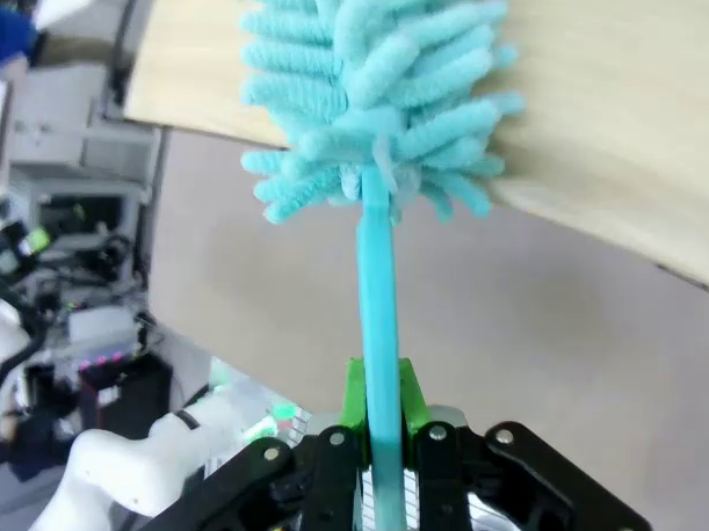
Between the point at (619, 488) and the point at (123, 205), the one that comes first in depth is the point at (619, 488).
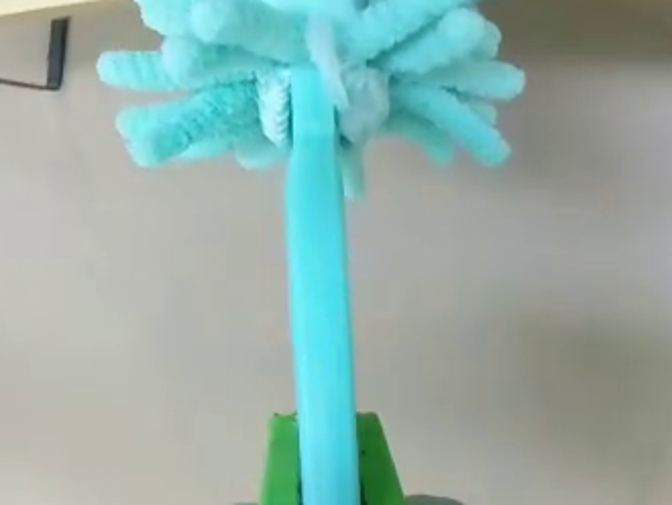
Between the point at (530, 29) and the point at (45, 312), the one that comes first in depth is the point at (530, 29).
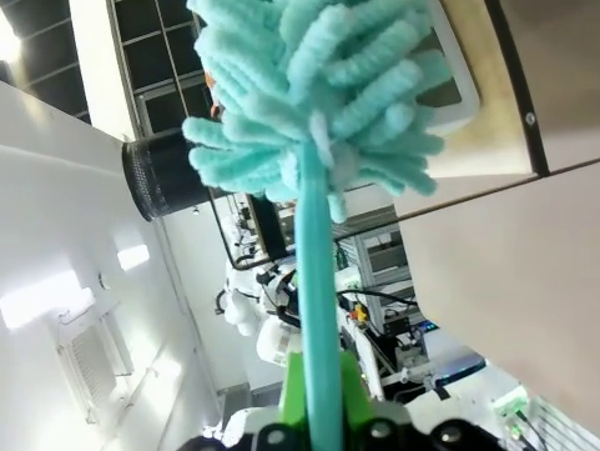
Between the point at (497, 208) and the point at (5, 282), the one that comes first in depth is the point at (497, 208).
